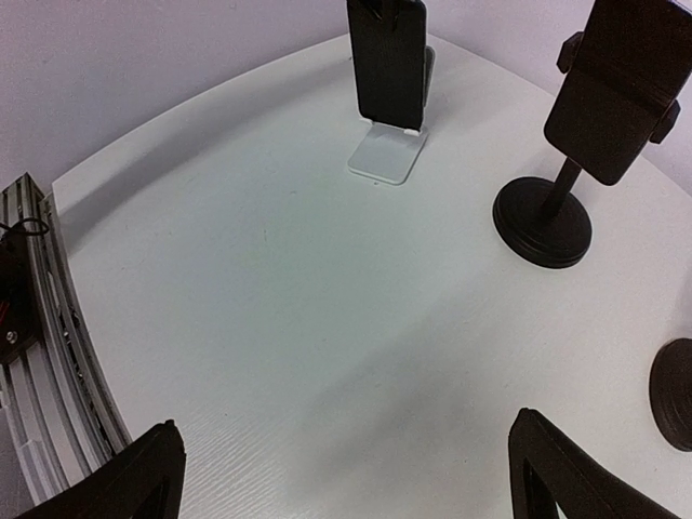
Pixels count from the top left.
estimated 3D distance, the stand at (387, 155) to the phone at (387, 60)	12 cm
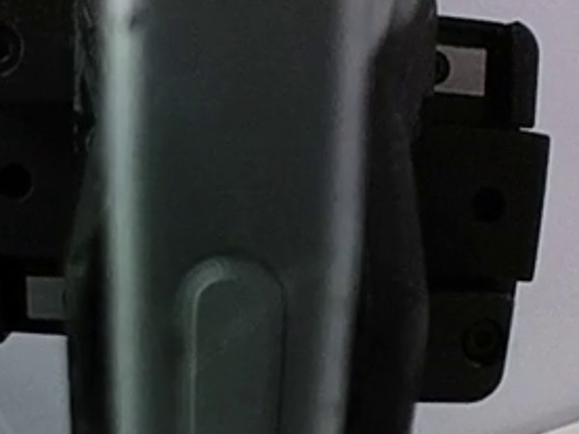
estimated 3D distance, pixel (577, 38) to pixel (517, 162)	57 cm
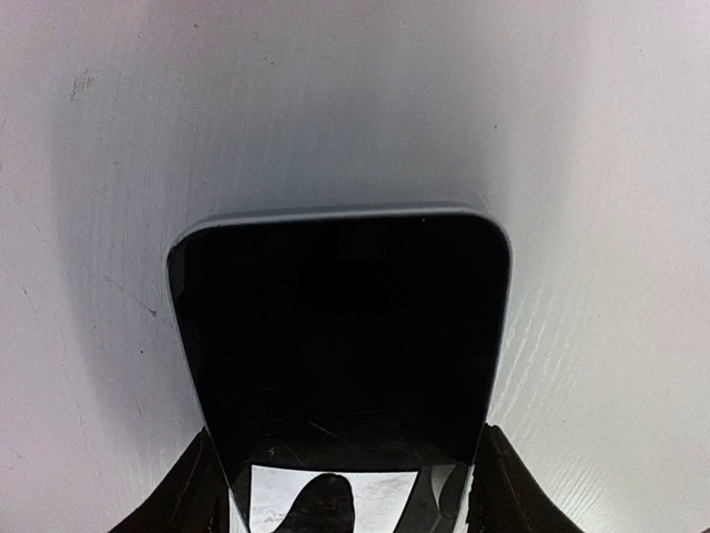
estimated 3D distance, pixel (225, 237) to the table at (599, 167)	9 cm
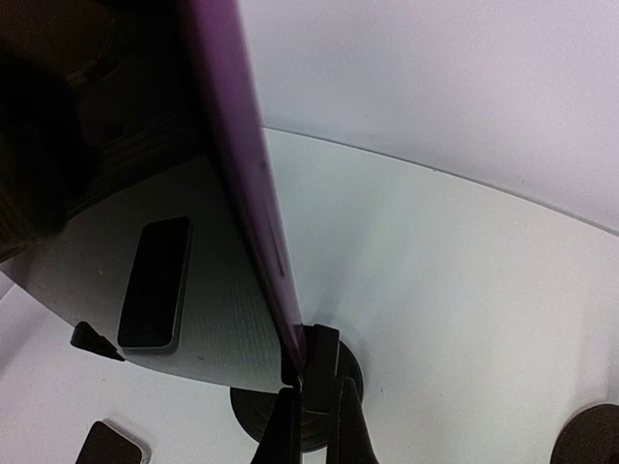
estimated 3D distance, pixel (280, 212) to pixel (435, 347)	24 cm
